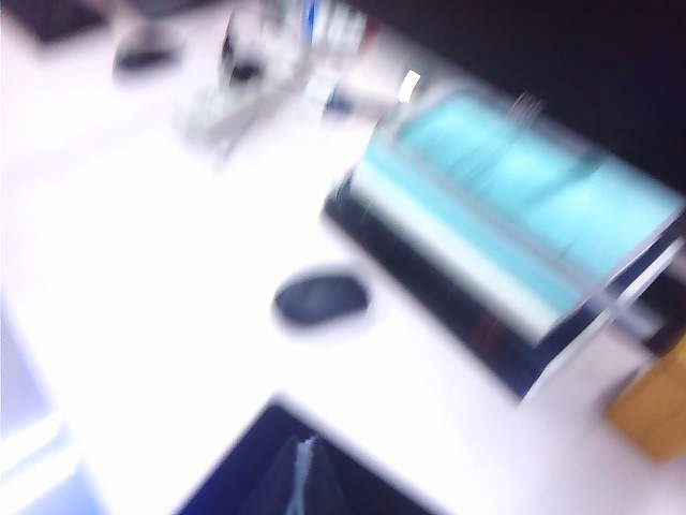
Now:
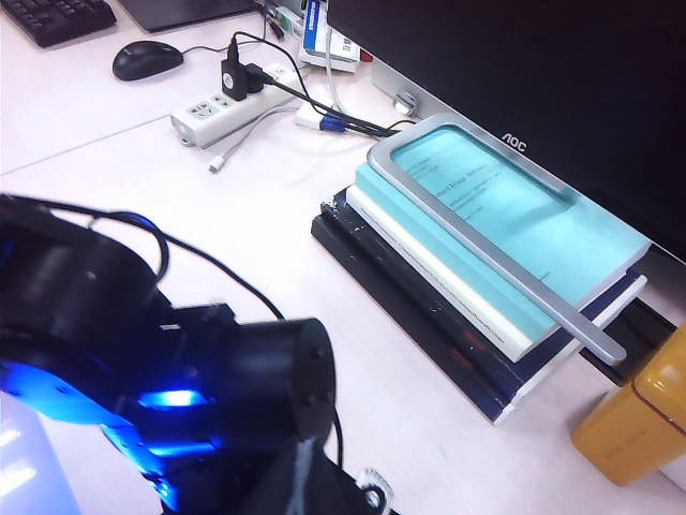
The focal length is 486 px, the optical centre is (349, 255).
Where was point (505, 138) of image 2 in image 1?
[523, 97]
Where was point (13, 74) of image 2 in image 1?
[18, 72]
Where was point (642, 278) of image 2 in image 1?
[680, 240]
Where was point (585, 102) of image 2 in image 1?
[607, 51]
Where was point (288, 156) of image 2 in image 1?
[297, 135]
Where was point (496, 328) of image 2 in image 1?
[521, 303]
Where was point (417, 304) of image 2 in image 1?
[436, 281]
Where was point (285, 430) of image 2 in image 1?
moved
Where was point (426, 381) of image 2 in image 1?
[449, 360]
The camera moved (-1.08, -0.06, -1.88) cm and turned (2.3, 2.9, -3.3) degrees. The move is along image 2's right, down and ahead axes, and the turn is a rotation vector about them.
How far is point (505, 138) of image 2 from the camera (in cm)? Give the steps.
Same point in image 1: (523, 97)
Lens distortion: small
With the camera's turn undone = (523, 97) rotated by (-2.3, -2.9, 3.3) degrees = (502, 130)
Shift in y = 130 - 138 = -8 px, too small to triangulate
Depth by eye ≈ 43.5 cm
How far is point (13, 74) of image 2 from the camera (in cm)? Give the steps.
Same point in image 1: (18, 72)
Lens distortion: small
With the camera's turn undone = (18, 72) rotated by (-2.3, -2.9, 3.3) degrees = (-3, 68)
Shift in x = -3 - 13 = -16 px
Pixels from centre = -3 - 349 = -352 px
Depth = (focal length × move right - pixels from centre × move ahead) / shift = (486 × (-1.08) - (-352) × (-1.88)) / (-16) = (-524.88 - 661.76) / (-16) = -1186.64 / (-16) = 74.2 cm
